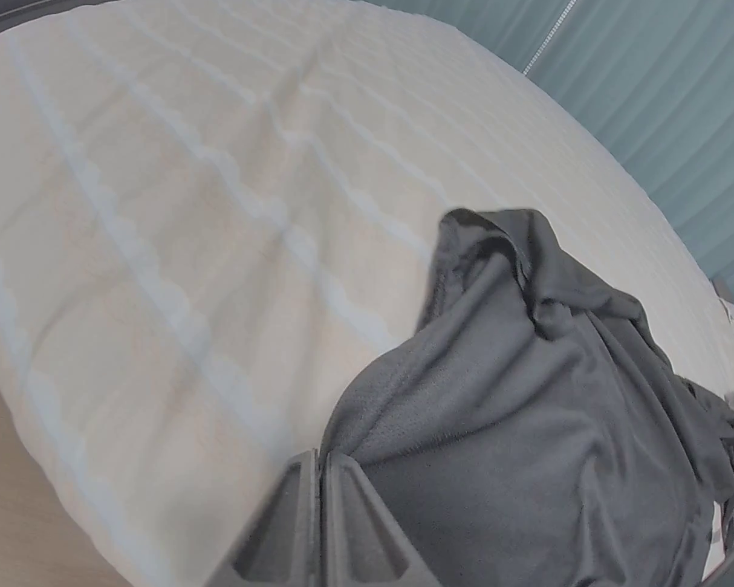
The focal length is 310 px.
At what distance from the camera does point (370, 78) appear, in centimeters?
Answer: That's 34.0cm.
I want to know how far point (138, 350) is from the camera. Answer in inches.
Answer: That's 4.4in.
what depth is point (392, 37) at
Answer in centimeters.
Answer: I'd estimate 51.3cm.
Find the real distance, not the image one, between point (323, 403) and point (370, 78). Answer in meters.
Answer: Close to 0.372m.
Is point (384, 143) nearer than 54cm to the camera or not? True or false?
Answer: true
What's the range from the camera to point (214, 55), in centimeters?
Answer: Around 24.8cm.
